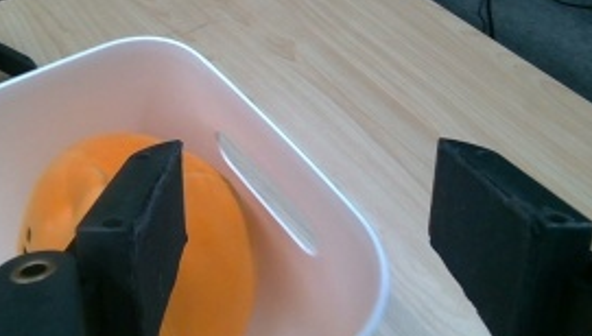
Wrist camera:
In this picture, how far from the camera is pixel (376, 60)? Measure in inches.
The depth is 17.7 inches.
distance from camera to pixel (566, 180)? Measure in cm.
Roughly 38.6 centimeters from the viewpoint.
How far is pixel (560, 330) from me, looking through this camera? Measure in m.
Close to 0.077 meters.
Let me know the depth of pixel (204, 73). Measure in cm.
I'd estimate 22.2 centimeters.
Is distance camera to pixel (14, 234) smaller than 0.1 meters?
No
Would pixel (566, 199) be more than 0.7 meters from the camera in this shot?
No
